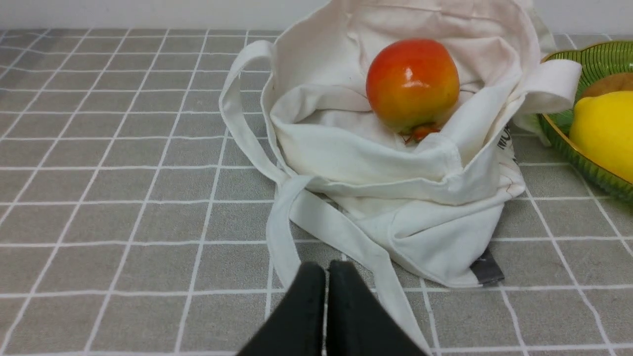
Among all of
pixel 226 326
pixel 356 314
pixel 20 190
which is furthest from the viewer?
pixel 20 190

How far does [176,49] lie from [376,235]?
1.105ft

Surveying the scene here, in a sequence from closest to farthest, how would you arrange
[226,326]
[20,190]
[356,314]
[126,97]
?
1. [356,314]
2. [226,326]
3. [20,190]
4. [126,97]

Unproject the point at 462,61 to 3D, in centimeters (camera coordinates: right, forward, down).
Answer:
(11.0, 34.4, -9.4)

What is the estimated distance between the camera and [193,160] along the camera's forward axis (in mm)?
351

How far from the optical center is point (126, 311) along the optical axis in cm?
25.3

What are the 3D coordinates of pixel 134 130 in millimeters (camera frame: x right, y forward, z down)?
(-155, 376, -45)

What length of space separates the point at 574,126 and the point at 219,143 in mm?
273

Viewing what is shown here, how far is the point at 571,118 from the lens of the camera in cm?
34.7

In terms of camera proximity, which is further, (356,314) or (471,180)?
(471,180)

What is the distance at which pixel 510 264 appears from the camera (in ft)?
0.946

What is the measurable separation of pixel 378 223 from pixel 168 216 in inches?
5.68

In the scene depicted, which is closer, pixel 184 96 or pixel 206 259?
pixel 206 259

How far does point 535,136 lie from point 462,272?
0.181 metres

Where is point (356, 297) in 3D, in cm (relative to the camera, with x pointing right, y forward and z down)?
(0.8, 9.4, 2.4)

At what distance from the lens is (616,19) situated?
0.546m

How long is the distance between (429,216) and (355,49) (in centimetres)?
18.9

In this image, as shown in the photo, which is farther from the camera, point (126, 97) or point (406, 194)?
point (126, 97)

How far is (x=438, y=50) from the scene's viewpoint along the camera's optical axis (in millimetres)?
317

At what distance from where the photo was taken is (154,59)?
46.7 centimetres

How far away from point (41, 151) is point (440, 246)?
308 mm

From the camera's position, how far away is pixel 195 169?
345mm

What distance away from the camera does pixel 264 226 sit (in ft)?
1.004
